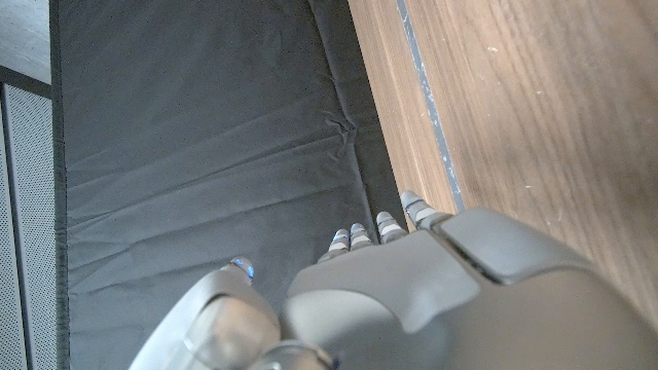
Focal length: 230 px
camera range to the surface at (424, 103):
26.4 centimeters
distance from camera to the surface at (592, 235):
11.3 centimeters
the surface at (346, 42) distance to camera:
53.3 centimeters
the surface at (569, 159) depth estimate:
11.5 centimeters
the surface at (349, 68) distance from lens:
52.5 centimeters
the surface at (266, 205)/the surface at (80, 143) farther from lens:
the surface at (80, 143)
